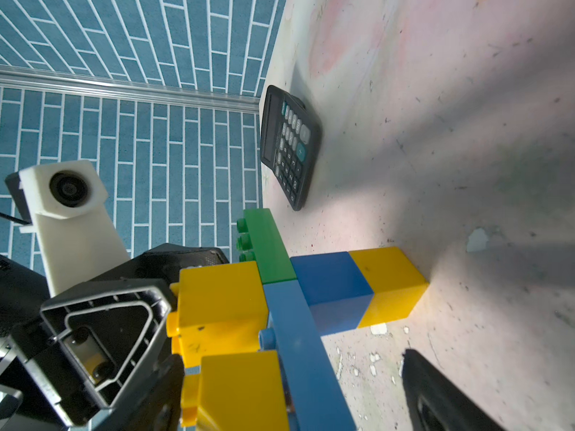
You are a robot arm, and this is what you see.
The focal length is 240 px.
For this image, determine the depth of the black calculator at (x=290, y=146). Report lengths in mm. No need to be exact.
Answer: 338
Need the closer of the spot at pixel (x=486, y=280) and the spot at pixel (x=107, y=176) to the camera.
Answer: spot at pixel (x=486, y=280)
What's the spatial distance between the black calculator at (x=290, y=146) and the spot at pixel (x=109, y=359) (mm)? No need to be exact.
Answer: 282
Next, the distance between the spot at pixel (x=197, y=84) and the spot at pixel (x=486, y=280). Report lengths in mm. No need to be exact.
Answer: 761
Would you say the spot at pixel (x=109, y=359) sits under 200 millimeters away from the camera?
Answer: yes
